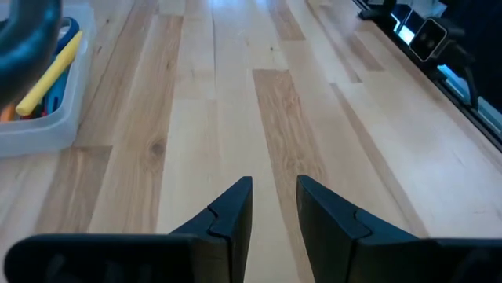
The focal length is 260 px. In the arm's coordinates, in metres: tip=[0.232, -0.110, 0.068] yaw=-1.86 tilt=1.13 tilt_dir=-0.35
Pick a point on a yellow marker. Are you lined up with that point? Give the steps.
Yellow marker: pixel (65, 57)
Going straight down, the gripper lands at: (253, 256)
Offset right in the picture ≈ -0.185 m
Offset up in the picture ≈ 0.164 m
Picture right, in the arm's axes = (cos(yaw), sin(yaw)) = (cos(-1.86), sin(-1.86)) = (-0.285, -0.958)
Picture up, in the arm's axes = (-sin(yaw), cos(yaw)) = (0.958, -0.285)
Move = offset right × picture right + offset up × picture up = -0.185 × (-0.285, -0.958) + 0.164 × (0.958, -0.285) = (0.210, 0.130) m
New position = tip + move = (0.232, -0.110) + (0.210, 0.130) = (0.442, 0.020) m
Length of the move = √(0.210² + 0.130²) = 0.247 m
Lined up (within 0.02 m)? 0.247 ≥ 0.02, so no
